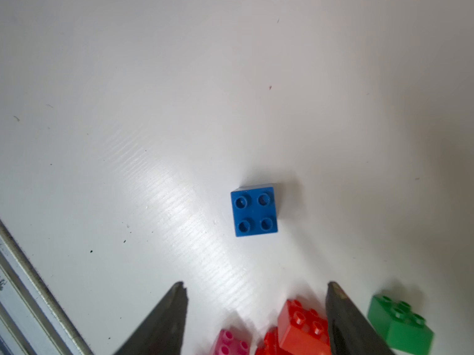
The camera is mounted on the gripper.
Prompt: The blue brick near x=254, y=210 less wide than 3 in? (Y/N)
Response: Y

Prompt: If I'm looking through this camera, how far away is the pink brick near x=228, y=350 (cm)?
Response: It's 17.2 cm away.

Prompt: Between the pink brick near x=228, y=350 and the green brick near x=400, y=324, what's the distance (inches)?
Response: ~5.3 in

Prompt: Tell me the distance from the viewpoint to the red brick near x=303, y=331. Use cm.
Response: Depth: 16.3 cm.

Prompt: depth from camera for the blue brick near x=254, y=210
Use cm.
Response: Depth: 15.2 cm.

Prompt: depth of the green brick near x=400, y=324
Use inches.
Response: The depth is 6.1 in.

